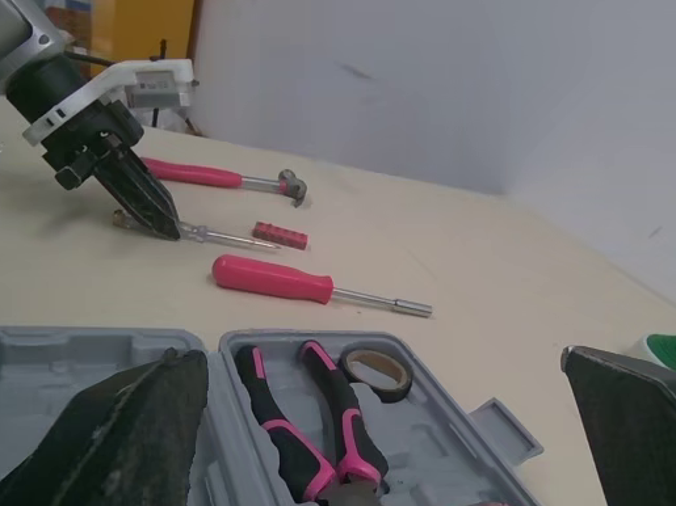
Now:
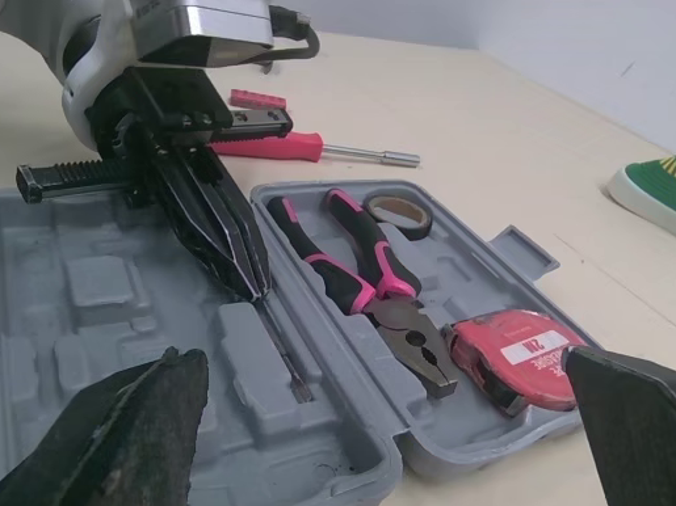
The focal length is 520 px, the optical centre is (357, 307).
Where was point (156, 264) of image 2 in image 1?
hidden
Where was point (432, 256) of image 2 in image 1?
[406, 424]
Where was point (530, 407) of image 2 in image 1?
out of view
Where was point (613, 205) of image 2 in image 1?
hidden
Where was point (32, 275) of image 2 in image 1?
out of view
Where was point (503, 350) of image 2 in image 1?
out of view
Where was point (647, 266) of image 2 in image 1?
hidden
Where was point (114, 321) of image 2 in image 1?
hidden
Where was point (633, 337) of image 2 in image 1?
out of view
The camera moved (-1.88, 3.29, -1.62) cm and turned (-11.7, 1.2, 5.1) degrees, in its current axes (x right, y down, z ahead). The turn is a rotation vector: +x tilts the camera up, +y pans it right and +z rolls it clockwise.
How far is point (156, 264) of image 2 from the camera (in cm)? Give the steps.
In image 1: hidden, so can't triangulate
Estimated depth ≈ 23.8 cm
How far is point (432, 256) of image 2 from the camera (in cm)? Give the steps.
In image 1: (406, 424)
Lens distortion: small
With the camera's turn undone = (406, 424) rotated by (11.7, -1.2, -5.1) degrees = (399, 312)
Shift in y = 312 - 256 = 56 px
Pixels from centre = 312 - 307 = 5 px
Depth = (focal length * move down - pixels from centre * move ahead) / shift = (520 * 3.29 - 5 * (-1.62)) / 56 = (1710.8 - (-8.1)) / 56 = 1718.9 / 56 = 30.7 cm
